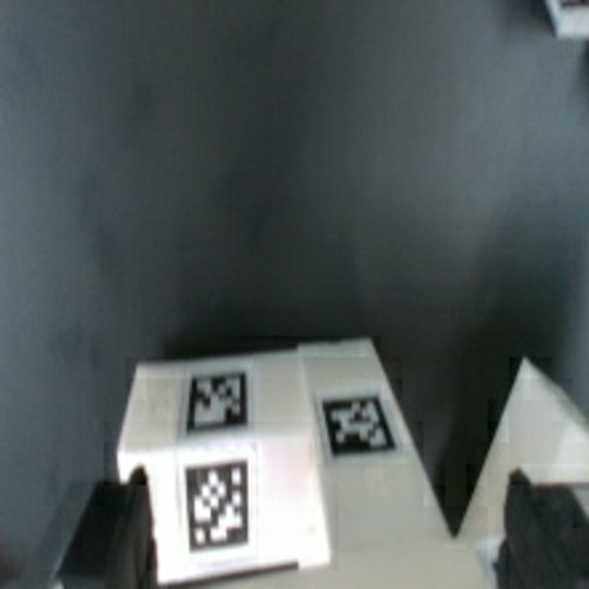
the point at (222,89) to the point at (150,227) straight line (millimetres): 40
the point at (203,230) / the point at (246,558) distance (millimetres): 68
the point at (246,558) camera distance (millimetres): 148
viewer distance to the point at (494,57) (millimetres): 153
measured depth of the point at (550,265) (millimetres): 169
